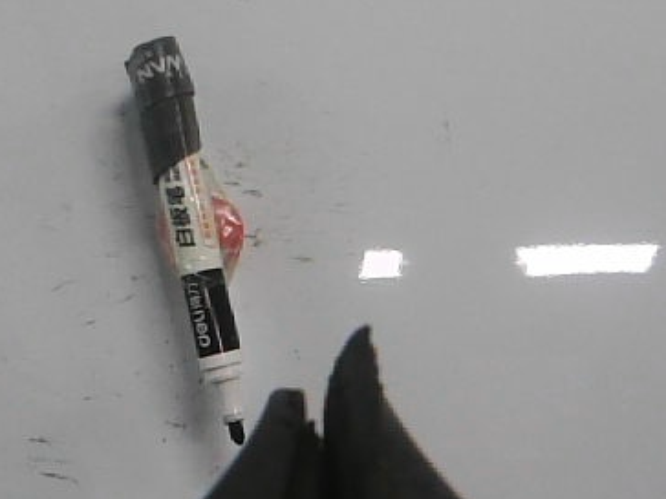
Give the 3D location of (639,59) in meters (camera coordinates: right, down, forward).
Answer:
(0.114, -0.070, 0.334)

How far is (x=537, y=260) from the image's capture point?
32.7 centimetres

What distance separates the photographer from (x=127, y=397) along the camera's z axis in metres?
0.320

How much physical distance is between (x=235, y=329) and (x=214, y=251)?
2.7cm

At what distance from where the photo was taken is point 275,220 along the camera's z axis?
12.89 inches

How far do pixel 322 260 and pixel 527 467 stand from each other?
0.104 metres

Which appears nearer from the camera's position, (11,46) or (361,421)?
(361,421)

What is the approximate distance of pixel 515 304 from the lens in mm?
326

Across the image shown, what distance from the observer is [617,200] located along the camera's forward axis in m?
0.329

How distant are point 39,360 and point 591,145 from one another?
8.45 inches

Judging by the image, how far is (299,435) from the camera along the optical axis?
0.359 ft

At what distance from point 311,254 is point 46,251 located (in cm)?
9.5

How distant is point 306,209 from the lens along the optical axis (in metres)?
0.328

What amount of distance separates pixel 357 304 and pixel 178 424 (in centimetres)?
7.7

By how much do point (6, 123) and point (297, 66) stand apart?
108 mm

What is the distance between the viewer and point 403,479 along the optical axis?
9.4cm

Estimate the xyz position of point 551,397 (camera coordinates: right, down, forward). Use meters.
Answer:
(0.078, 0.053, 0.323)

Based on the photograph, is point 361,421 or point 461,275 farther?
point 461,275

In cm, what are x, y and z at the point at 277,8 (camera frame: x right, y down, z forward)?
(-2.1, -9.0, 33.3)

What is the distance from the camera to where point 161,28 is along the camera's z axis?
33.1 cm
